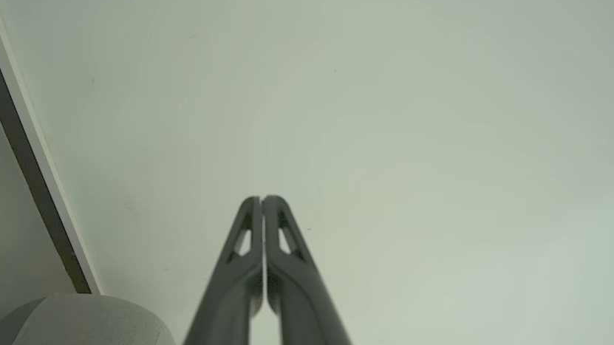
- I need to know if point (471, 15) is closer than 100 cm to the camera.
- Yes
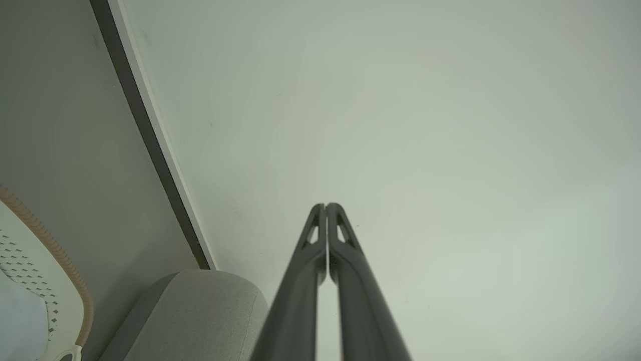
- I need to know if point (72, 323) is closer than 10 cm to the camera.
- No
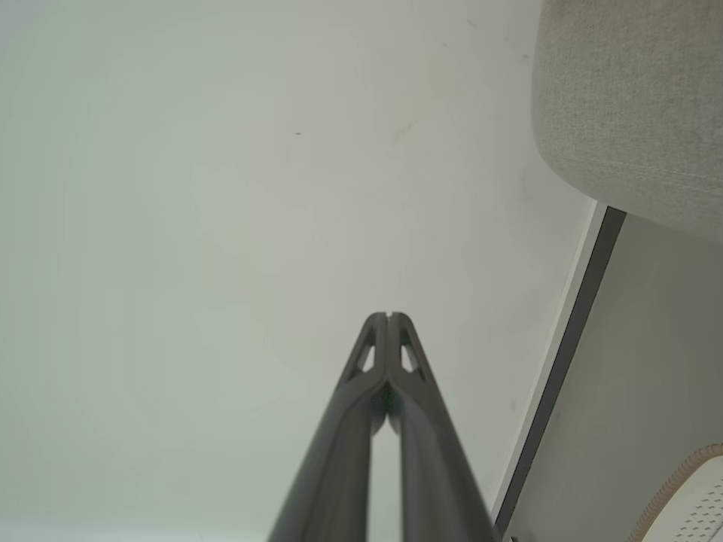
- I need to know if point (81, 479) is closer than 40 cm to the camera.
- No
